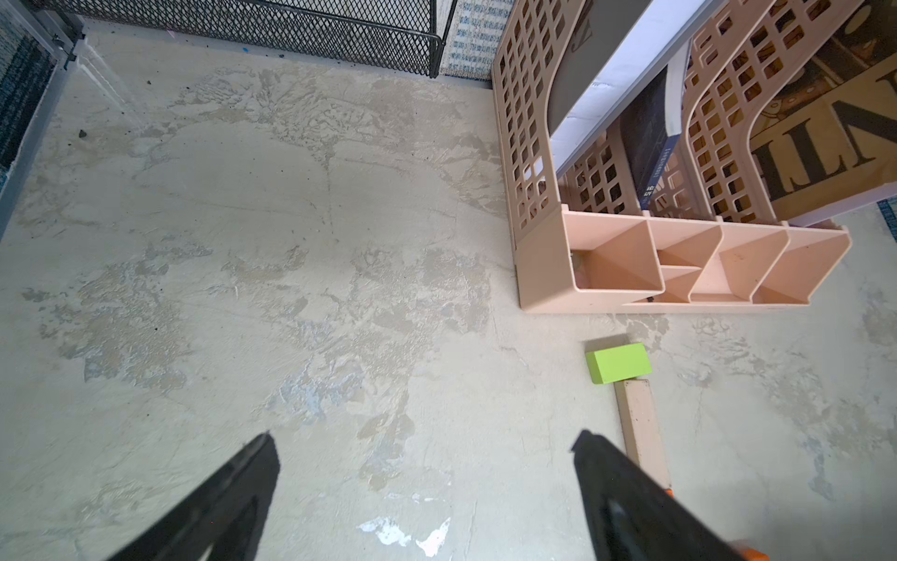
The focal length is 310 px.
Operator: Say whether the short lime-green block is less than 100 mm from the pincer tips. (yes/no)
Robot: no
